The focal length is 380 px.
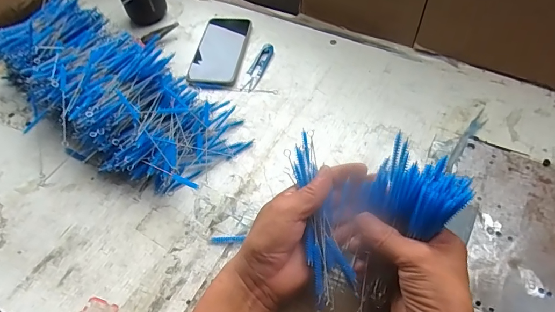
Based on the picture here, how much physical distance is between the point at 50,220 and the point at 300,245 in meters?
0.316

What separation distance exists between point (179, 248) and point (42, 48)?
38.3 cm

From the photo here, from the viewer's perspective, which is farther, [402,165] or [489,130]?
[489,130]

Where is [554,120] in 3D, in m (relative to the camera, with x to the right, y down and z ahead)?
(0.368, -0.047, 0.506)

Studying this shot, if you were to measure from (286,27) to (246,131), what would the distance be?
0.251m

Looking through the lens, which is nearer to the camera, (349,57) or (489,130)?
(489,130)

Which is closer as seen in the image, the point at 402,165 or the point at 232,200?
the point at 402,165

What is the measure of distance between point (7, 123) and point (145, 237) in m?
0.328

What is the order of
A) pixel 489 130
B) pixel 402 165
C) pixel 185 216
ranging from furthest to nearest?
pixel 489 130 → pixel 185 216 → pixel 402 165

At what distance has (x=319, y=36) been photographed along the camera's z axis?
0.653m

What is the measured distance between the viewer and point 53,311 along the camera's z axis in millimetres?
399

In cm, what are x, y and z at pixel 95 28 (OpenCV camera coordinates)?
(-29.0, -20.4, 60.7)

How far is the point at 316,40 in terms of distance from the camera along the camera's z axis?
64.7 cm

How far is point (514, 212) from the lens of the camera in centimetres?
41.9

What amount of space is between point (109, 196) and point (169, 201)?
0.263ft

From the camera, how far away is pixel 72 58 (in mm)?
559

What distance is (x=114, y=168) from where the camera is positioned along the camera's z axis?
0.469 m

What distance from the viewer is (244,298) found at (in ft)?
1.106

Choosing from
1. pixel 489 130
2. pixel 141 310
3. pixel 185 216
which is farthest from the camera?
pixel 489 130

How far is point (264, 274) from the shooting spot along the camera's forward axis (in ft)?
1.121

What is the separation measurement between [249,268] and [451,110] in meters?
0.367

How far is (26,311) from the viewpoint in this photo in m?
0.400

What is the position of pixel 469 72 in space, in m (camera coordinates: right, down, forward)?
(0.291, -0.127, 0.575)
